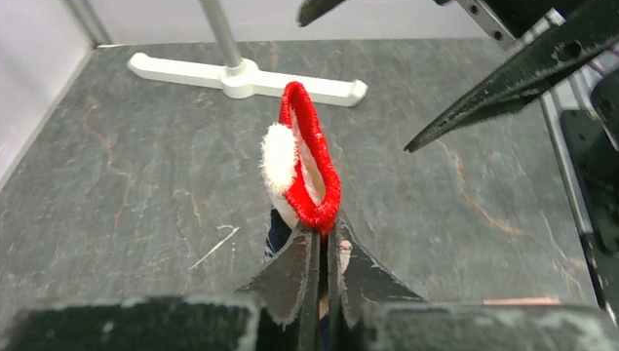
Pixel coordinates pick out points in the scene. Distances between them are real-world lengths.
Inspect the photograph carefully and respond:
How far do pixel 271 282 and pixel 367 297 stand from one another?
0.021 m

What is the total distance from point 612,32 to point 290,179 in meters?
0.143

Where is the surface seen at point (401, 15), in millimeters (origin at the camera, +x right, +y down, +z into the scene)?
(147, -257, 663)

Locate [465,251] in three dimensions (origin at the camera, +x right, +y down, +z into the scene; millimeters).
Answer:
(164, 79, 435)

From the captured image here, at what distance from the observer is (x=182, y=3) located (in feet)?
2.290

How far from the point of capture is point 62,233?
514 mm

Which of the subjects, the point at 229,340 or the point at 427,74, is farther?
the point at 427,74

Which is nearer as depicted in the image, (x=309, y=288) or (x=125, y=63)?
(x=309, y=288)

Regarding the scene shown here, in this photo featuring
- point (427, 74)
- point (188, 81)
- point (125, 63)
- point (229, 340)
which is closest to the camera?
point (229, 340)

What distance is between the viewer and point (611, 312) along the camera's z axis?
0.379 meters

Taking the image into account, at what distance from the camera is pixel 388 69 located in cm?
61.5

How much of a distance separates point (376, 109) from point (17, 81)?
0.520 metres

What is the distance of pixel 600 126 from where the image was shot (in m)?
0.493

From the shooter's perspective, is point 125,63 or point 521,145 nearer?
point 521,145

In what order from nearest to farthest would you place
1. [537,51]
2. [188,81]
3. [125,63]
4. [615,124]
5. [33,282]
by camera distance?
[537,51] → [615,124] → [33,282] → [188,81] → [125,63]

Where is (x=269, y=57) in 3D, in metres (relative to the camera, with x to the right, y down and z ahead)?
(-0.063, -0.188, 0.667)

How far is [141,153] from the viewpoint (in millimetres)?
575

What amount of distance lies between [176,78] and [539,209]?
0.526 meters

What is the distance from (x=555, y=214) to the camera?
17.52 inches

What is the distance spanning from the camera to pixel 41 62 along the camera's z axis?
66.5 centimetres

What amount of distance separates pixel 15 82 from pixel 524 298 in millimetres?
715

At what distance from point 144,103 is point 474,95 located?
0.553 m

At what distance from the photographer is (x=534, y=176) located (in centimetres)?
47.6
